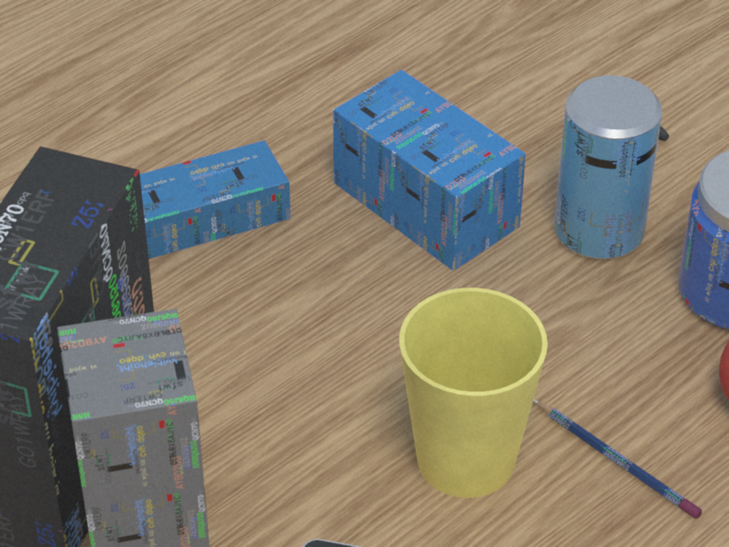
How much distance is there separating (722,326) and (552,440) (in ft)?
0.515

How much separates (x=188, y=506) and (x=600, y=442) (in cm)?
30.9

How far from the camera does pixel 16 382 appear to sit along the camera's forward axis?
3.650 feet

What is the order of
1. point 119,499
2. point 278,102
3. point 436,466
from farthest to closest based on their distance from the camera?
point 278,102 > point 436,466 > point 119,499

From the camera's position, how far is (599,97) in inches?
53.51

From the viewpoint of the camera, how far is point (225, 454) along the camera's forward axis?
1.291 m

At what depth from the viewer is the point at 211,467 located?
128.4 centimetres

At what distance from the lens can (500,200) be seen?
1.404m

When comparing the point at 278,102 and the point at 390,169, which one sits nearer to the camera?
the point at 390,169

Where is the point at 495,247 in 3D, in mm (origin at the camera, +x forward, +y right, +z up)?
(1430, 94, 19)

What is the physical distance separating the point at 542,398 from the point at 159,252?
298 millimetres

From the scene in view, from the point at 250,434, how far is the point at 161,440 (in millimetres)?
237

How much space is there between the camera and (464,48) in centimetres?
159.3

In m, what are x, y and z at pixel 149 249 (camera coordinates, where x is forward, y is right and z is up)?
(1.413, -0.153, 0.017)

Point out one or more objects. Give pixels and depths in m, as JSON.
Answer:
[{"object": "pencil", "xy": [622, 461], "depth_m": 1.279}, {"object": "cup", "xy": [470, 359], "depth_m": 1.273}]

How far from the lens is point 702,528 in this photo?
49.19 inches

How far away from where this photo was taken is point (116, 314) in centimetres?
120.2

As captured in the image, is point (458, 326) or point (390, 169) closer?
point (458, 326)
